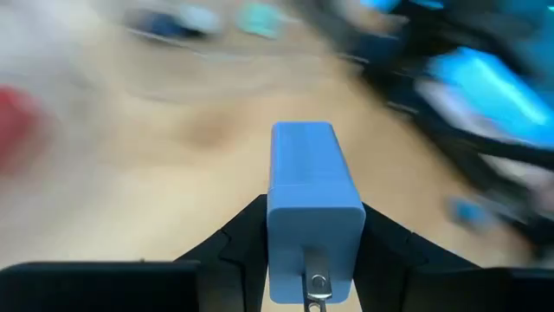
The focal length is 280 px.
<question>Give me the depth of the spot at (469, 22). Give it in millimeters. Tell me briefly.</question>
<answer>In this image, the depth of the spot at (469, 22) is roughly 331 mm.</answer>
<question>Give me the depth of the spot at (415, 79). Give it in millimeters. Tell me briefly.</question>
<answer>In this image, the depth of the spot at (415, 79) is roughly 450 mm.</answer>
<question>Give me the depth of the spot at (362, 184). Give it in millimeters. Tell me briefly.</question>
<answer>In this image, the depth of the spot at (362, 184) is roughly 373 mm.</answer>
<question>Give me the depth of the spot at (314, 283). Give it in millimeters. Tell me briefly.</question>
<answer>In this image, the depth of the spot at (314, 283) is roughly 75 mm.</answer>
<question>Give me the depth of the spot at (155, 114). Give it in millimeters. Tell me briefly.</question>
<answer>In this image, the depth of the spot at (155, 114) is roughly 300 mm.</answer>
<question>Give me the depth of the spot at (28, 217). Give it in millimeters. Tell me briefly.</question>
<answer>In this image, the depth of the spot at (28, 217) is roughly 224 mm.</answer>
